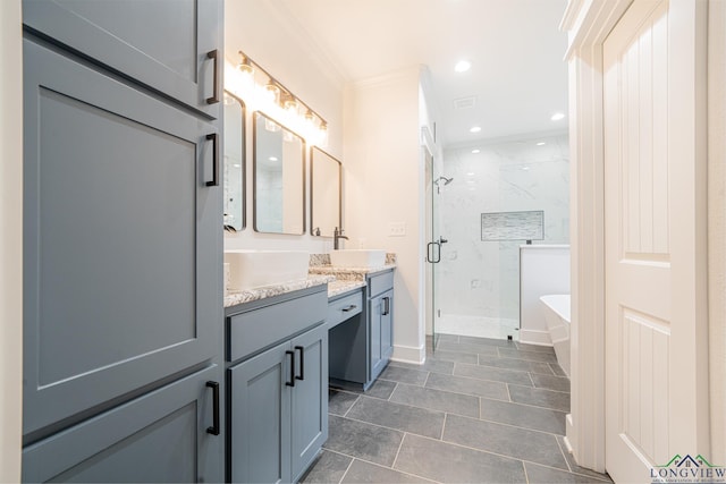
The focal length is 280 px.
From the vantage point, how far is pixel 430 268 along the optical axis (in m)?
3.23

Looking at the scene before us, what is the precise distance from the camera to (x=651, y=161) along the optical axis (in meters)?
0.98

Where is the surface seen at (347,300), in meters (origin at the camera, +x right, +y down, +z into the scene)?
(-0.10, 0.38, 1.79)

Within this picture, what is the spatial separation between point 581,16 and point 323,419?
221 cm

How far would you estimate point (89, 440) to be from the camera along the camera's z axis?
54 cm

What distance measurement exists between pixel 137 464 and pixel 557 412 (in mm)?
2149

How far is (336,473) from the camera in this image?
129cm

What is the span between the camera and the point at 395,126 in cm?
264

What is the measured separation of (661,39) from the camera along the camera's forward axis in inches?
36.5

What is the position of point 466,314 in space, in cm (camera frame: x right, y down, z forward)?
(159, 111, 430)

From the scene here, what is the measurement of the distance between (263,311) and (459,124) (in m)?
3.65

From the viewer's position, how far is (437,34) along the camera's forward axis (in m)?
2.15

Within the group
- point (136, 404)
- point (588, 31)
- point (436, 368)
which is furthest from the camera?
point (436, 368)

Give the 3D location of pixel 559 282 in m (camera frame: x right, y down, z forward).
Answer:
(2.13, 0.44, 3.04)

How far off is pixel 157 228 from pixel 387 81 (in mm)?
2605

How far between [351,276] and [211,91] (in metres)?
1.48

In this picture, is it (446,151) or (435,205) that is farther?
(446,151)

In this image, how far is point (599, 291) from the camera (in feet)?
4.25

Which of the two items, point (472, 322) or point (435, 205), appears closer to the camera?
point (435, 205)

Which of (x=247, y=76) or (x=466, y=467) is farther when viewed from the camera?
(x=247, y=76)

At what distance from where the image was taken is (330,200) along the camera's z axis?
8.64ft

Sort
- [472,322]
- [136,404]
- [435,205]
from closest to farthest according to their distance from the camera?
1. [136,404]
2. [435,205]
3. [472,322]

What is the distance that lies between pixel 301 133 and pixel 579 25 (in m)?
1.78
